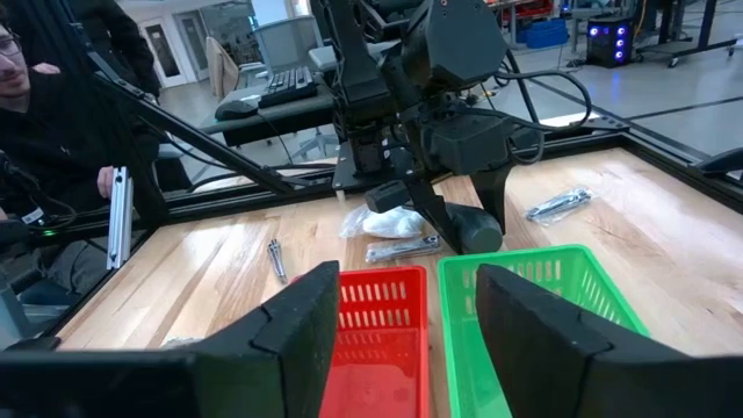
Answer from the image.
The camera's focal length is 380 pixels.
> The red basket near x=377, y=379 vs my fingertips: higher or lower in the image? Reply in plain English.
In the image, the red basket near x=377, y=379 appears lower than the fingertips.
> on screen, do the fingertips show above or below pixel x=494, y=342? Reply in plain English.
The fingertips appear above pixel x=494, y=342 in the photo.
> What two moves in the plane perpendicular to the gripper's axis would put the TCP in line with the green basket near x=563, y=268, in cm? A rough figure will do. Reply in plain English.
Aligning the claw with the green basket near x=563, y=268 in gripper coordinates takes 14 centimeters to the right and 9 centimeters down.
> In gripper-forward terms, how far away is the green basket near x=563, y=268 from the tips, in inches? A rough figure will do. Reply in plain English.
Counting only the direction the gripper points, the green basket near x=563, y=268 is ahead of the jaw tips by 6 inches.
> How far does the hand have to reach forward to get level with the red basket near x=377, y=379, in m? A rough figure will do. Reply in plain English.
The approach depth from the fingertips to the red basket near x=377, y=379 is about 0.13 meters.
